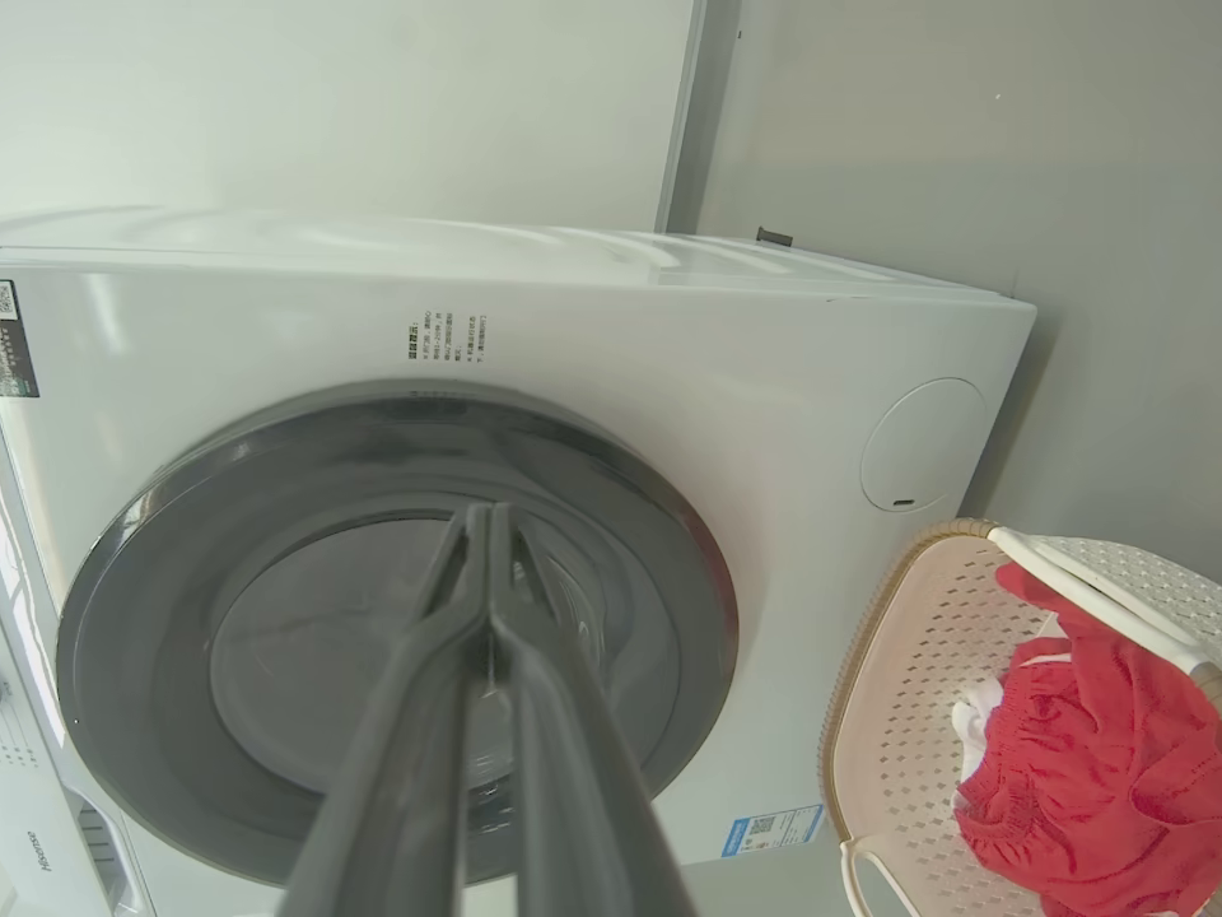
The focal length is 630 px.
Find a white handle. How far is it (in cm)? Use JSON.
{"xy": [1160, 638], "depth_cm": 26.5}
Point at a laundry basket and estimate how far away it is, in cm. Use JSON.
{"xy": [945, 628], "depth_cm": 43.3}
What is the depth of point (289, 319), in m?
0.36
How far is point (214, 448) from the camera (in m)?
0.38
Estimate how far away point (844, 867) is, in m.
0.47
